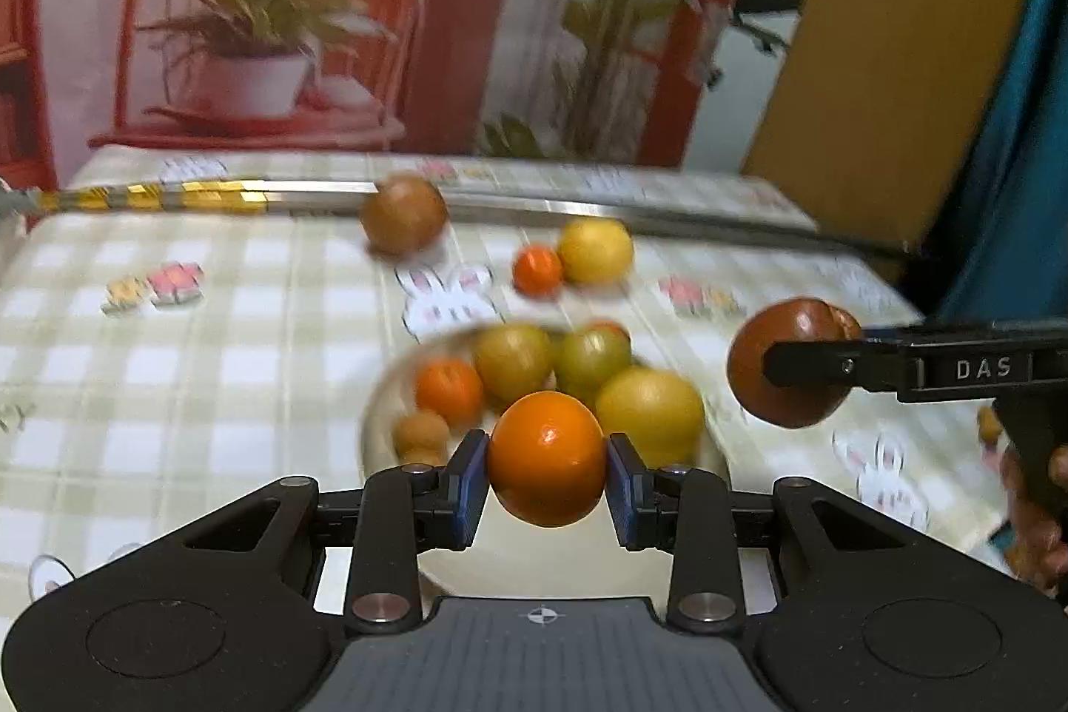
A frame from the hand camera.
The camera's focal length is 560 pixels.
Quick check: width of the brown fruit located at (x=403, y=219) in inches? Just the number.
2.5

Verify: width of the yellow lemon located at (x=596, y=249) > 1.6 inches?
Yes.

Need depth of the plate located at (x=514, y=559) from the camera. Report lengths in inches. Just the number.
9.6

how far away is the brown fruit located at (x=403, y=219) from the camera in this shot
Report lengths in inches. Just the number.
15.4

